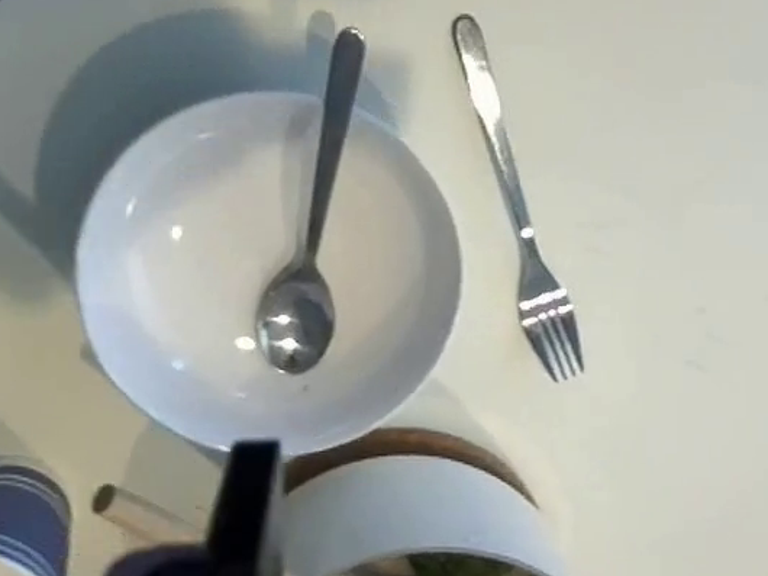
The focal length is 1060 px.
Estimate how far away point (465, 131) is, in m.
0.523
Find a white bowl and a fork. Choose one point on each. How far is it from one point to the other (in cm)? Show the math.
White bowl: at (184, 258), depth ≈ 51.6 cm
Fork: at (512, 184), depth ≈ 53.3 cm
Gap in the image plane ≈ 16.6 cm
Depth gap = 53.3 - 51.6 = 1.7 cm
Straight-line distance = √(gap in the image plane² + depth gap²) = √(16.6² + 1.7²) = 16.7 cm
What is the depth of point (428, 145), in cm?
52.4
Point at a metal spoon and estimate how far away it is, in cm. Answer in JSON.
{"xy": [322, 177], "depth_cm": 47.3}
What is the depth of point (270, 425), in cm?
52.7
